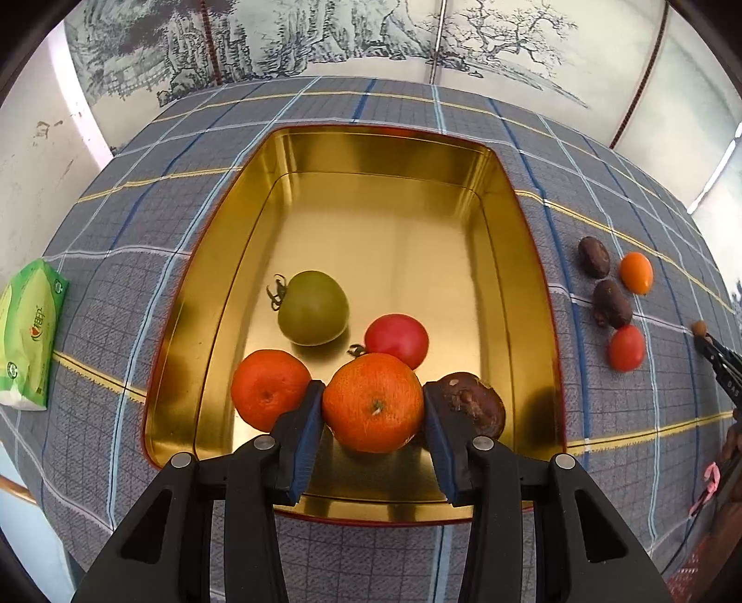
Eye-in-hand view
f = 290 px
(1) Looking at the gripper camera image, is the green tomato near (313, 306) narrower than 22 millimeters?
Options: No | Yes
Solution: No
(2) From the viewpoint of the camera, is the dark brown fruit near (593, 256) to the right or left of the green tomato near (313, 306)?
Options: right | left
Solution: right
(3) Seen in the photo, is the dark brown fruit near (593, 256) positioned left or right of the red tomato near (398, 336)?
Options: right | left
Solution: right
